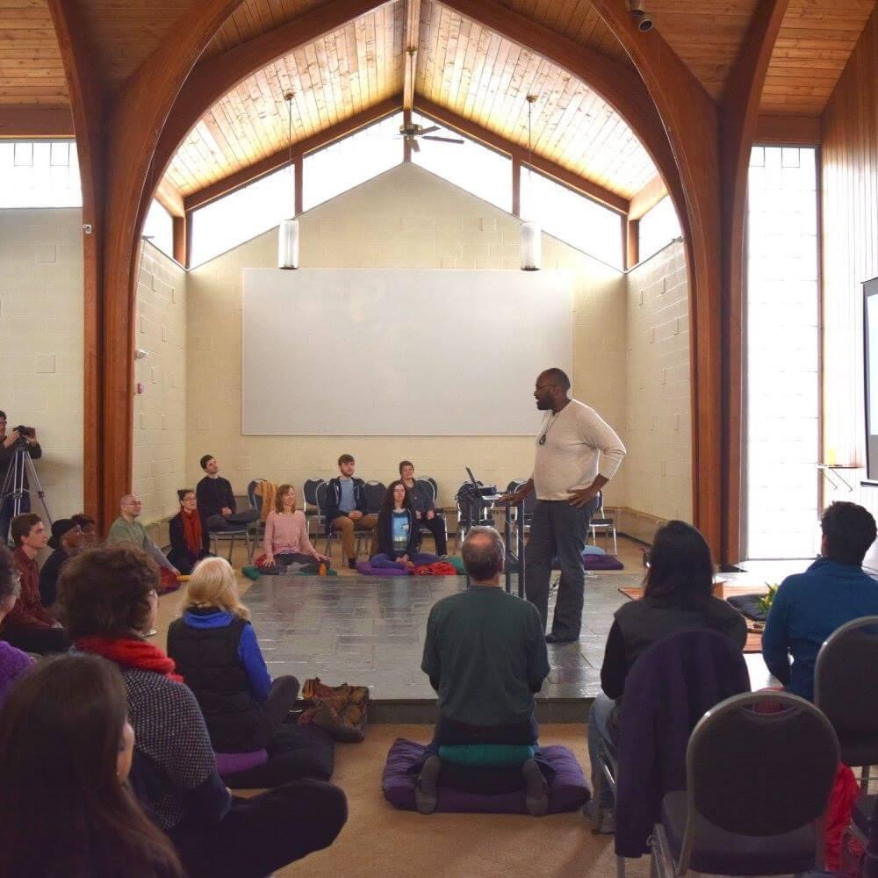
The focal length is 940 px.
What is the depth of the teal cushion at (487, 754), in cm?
304.3
